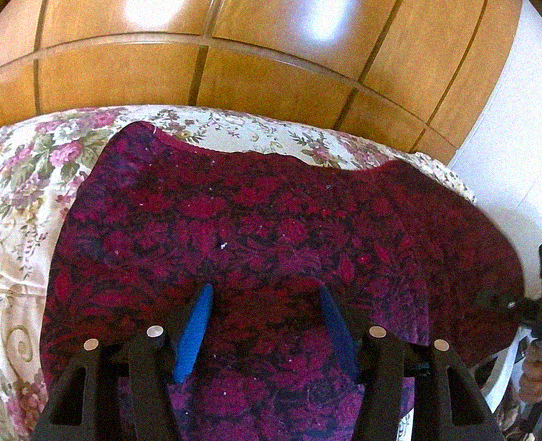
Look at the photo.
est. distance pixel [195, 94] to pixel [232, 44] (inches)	5.4
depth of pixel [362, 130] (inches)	25.4
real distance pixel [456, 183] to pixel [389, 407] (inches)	37.2
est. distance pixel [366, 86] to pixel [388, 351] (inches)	26.2
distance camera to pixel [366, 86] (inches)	20.8
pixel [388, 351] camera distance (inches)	2.5
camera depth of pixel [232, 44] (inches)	14.7
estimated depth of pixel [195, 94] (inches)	17.1
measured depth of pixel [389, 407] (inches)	1.6
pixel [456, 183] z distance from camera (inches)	26.4
